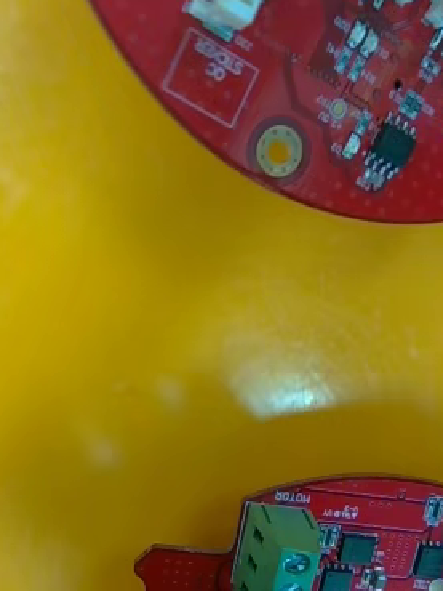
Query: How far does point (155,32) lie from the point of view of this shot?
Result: 7.1 centimetres.
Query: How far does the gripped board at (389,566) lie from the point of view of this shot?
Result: 10.9 centimetres.
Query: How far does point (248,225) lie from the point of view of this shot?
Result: 9.7 centimetres.
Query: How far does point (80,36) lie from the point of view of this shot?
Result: 8.3 centimetres.
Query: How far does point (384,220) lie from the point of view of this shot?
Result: 8.5 centimetres.
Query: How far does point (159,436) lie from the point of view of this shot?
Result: 10.6 centimetres.
